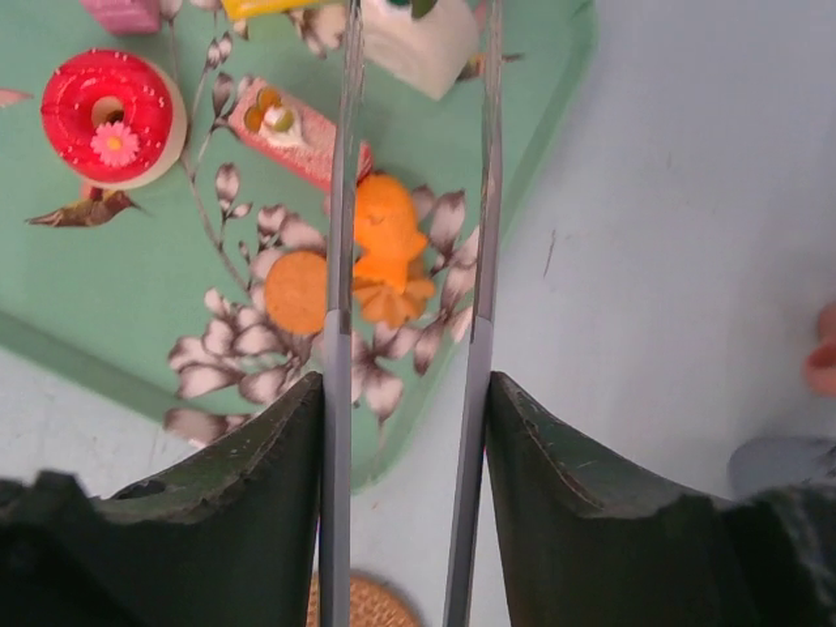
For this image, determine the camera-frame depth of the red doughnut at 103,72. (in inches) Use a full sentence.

The depth of the red doughnut at 103,72 is 10.7 inches.

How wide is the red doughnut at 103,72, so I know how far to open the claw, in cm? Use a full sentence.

For the red doughnut at 103,72, the width is 6.3 centimetres.

